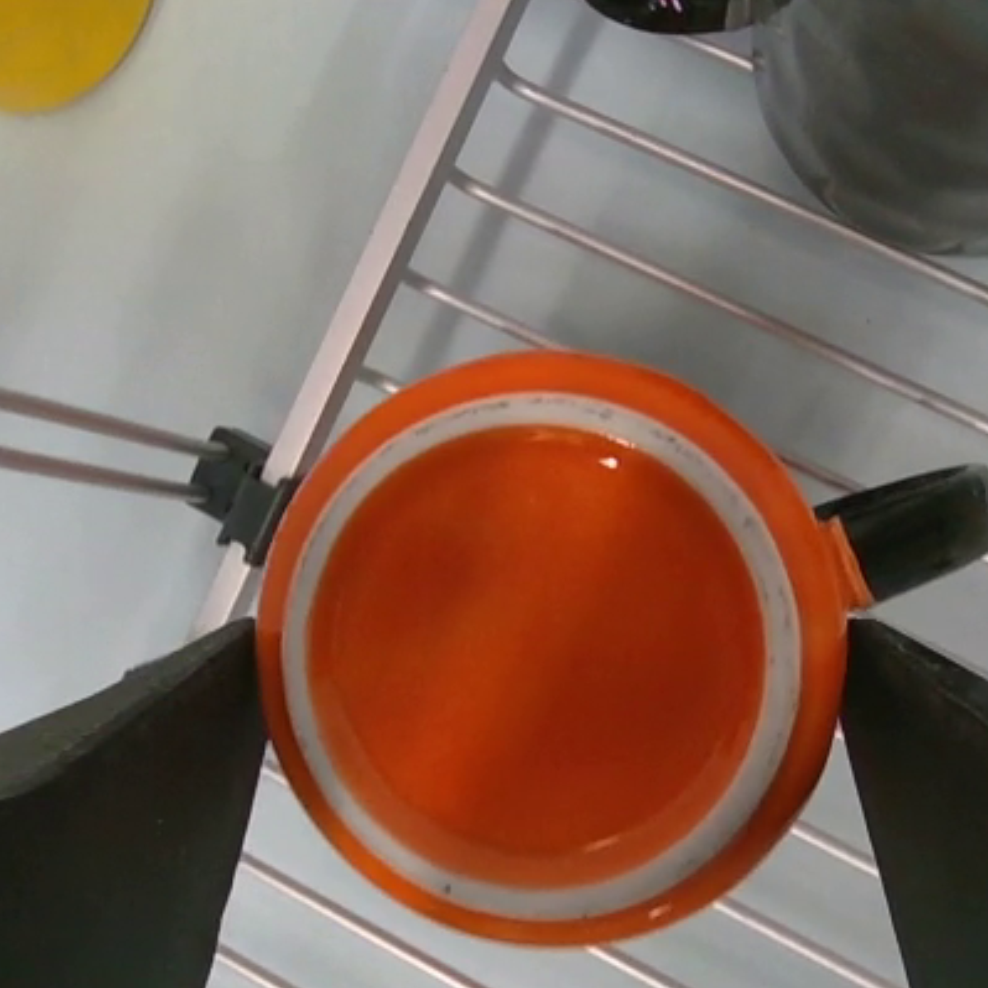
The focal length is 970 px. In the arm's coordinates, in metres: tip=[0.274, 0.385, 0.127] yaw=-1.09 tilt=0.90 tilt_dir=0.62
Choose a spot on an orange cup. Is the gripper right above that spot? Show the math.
Orange cup: pixel (550, 647)
Going straight down, the gripper lands at: (552, 637)
Error right in the picture ~ 0.004 m
Error up in the picture ~ 0.000 m
Picture right, in the arm's axes = (cos(yaw), sin(yaw)) = (cos(-1.09), sin(-1.09)) = (0.462, -0.887)
Picture up, in the arm's axes = (-sin(yaw), cos(yaw)) = (0.887, 0.462)
Move = error right * picture right + error up * picture up = 0.004 * (0.462, -0.887) + 0.000 * (0.887, 0.462) = (0.002, -0.004) m
Target = tip + move = (0.274, 0.385) + (0.002, -0.004) = (0.276, 0.381) m
Distance to move = sqrt(0.002**2 + (-0.004)**2) = 0.004 m
Lined up (within 0.02 m)? 0.004 < 0.02, so yes
